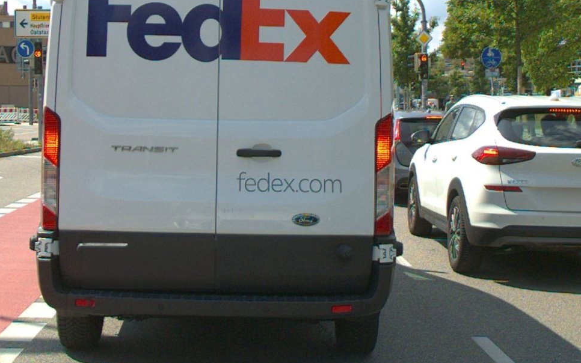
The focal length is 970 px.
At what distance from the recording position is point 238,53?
5.16 metres

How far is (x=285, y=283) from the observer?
17.0ft

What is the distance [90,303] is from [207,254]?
677mm

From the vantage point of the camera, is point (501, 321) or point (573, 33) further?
point (573, 33)

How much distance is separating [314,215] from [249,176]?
393 mm

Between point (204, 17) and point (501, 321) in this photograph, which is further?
point (501, 321)

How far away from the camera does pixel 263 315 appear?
5187 millimetres

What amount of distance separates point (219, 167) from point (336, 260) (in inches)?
30.3

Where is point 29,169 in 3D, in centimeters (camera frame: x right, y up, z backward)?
(-589, 26, -2167)

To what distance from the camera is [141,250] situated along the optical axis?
519 cm

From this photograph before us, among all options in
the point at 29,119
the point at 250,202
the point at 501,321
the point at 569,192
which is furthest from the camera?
the point at 29,119

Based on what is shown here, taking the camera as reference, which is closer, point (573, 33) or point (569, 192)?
point (569, 192)

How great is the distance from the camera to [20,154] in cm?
2686

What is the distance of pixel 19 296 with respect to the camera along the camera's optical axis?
7.76 m

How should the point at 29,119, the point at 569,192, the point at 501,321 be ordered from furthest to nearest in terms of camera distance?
the point at 29,119
the point at 569,192
the point at 501,321

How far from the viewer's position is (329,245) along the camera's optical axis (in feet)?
17.1

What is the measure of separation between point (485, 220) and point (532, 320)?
1.58m

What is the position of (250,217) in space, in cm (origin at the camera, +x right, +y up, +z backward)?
(-21, -18, -509)

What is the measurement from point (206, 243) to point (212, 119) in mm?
625

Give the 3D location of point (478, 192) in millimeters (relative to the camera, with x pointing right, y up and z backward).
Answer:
(1706, -89, -8938)

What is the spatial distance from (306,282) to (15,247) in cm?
581

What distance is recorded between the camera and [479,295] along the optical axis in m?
8.29

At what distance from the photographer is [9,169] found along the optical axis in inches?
841
